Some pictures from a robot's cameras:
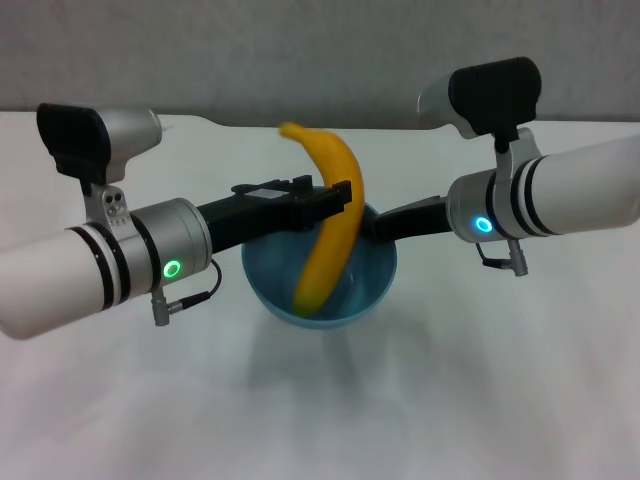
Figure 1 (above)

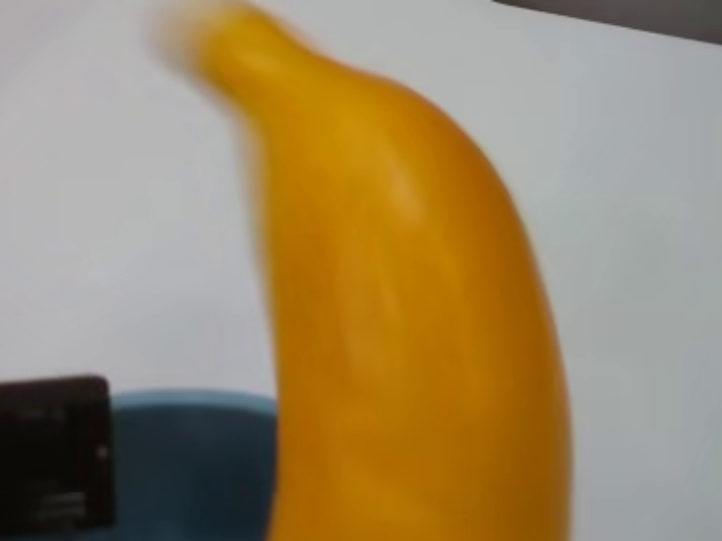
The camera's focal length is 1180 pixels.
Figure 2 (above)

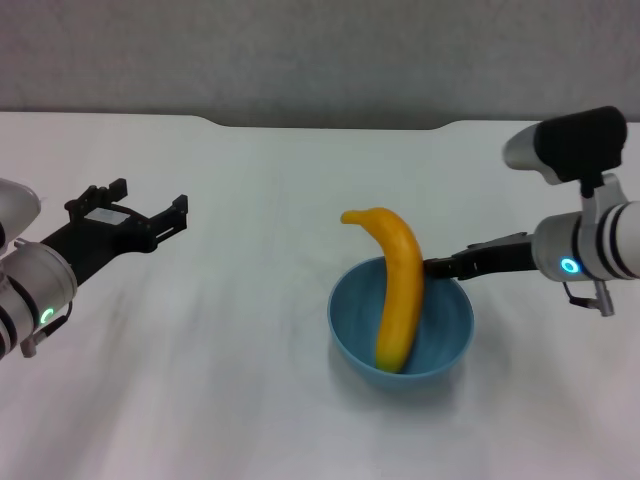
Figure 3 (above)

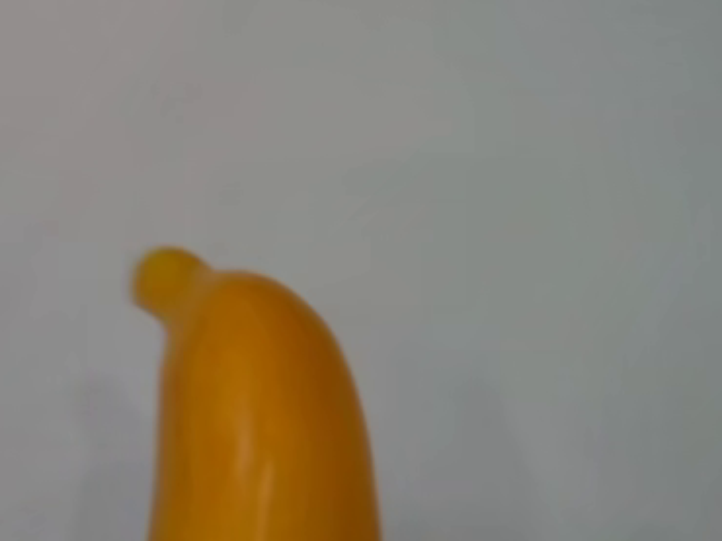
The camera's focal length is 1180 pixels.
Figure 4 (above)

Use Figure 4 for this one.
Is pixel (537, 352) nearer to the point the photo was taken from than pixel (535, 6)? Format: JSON {"result": true}
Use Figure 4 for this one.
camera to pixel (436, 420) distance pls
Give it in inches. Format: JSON {"result_in": 12.4}
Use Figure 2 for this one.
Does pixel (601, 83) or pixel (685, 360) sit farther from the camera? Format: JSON {"result": "pixel (601, 83)"}
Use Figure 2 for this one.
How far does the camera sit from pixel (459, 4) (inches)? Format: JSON {"result_in": 20.4}
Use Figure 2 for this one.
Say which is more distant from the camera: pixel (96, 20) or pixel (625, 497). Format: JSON {"result": "pixel (96, 20)"}
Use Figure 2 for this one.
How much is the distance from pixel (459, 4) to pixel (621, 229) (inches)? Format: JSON {"result_in": 6.0}
